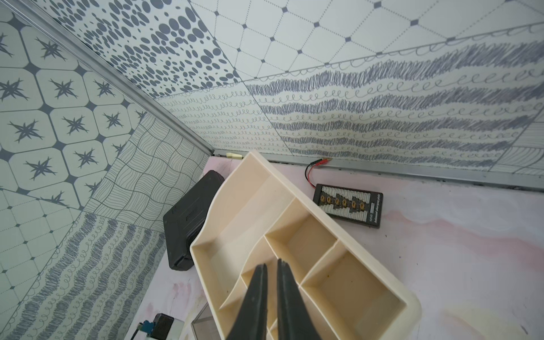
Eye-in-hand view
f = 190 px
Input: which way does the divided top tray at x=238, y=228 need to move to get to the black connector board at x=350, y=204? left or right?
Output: right
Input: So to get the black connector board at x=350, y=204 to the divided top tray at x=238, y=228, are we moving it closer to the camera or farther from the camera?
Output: closer
